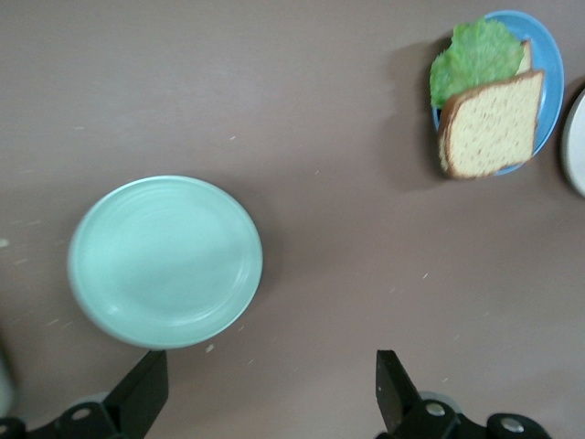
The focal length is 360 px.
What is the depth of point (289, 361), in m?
0.486
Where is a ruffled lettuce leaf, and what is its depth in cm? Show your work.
Position in the image: (484, 54)
Endpoints: (455, 26), (481, 83)
Size in pixels = √((481 - 455)² + (83 - 26)²) = 63 px
Physical size ≈ 7.1 cm
Distance = focal length · physical size / size in pixels = 360 · 7.1 / 63 = 40.6 cm
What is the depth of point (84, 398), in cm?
42.3
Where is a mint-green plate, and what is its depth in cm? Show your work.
Position in the image: (165, 253)
Endpoints: (69, 262), (261, 262)
Size in pixels = 261 - 69 = 192 px
Physical size ≈ 20.2 cm
Distance = focal length · physical size / size in pixels = 360 · 20.2 / 192 = 37.9 cm
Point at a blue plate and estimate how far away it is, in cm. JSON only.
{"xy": [523, 25], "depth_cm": 44.6}
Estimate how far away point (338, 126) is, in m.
0.432
